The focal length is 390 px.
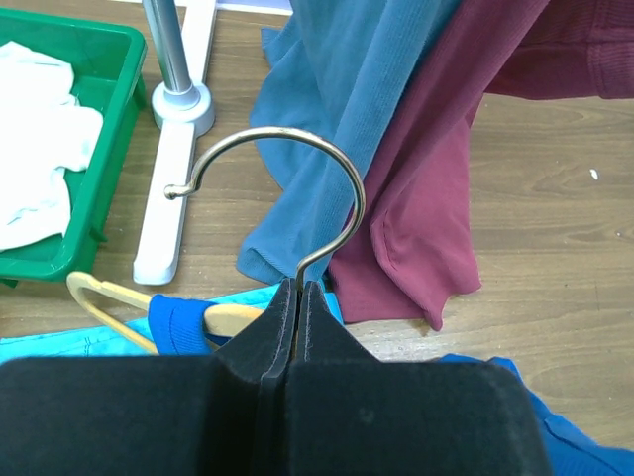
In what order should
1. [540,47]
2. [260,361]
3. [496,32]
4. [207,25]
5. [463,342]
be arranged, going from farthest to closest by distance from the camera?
[207,25]
[463,342]
[540,47]
[496,32]
[260,361]

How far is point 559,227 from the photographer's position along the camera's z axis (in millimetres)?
412

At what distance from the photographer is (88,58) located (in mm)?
382

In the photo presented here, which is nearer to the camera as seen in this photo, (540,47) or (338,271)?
(540,47)

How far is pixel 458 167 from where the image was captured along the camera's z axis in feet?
1.32

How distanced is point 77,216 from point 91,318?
8.8 centimetres

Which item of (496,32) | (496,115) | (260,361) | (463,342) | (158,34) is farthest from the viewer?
(496,115)

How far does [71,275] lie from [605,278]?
0.48 m

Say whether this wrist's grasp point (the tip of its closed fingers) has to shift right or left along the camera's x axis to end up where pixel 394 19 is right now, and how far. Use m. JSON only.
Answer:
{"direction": "right", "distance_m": 0.035}

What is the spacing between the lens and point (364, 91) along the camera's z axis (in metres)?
0.18

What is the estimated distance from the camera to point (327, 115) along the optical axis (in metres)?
0.37

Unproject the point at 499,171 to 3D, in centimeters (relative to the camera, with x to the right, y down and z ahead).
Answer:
(20.1, -8.0, 43.1)

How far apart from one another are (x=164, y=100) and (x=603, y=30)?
13.45 inches

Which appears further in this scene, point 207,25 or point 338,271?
point 207,25

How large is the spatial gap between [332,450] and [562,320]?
1.365 feet

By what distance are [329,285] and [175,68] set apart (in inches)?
9.13

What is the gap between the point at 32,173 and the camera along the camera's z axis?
13.46 inches

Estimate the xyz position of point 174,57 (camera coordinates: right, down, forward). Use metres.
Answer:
(-0.122, -0.157, 0.325)

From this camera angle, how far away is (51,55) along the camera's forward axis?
14.97 inches

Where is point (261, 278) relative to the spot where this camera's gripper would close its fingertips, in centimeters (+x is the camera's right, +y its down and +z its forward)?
(-4.5, 1.2, 19.1)

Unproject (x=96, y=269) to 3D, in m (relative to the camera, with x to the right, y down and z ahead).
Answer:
(-0.191, 0.023, 0.330)

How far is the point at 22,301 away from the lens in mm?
313

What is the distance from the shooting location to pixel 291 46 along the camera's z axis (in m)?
0.41

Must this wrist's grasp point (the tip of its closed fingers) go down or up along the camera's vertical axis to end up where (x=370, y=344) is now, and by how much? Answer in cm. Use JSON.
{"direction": "down", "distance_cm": 7.0}

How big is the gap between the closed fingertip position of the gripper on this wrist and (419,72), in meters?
0.13

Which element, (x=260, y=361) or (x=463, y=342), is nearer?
(x=260, y=361)

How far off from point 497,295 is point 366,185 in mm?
199
